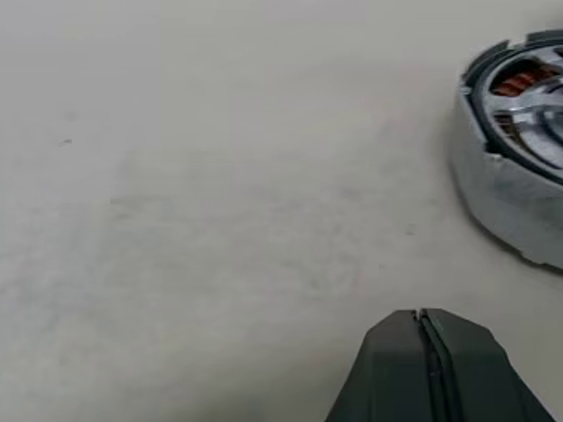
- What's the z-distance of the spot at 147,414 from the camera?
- The spot at 147,414 sits about 14.0 cm away.
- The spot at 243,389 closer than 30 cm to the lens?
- yep
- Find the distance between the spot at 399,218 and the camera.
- I'd say 18.3 cm.
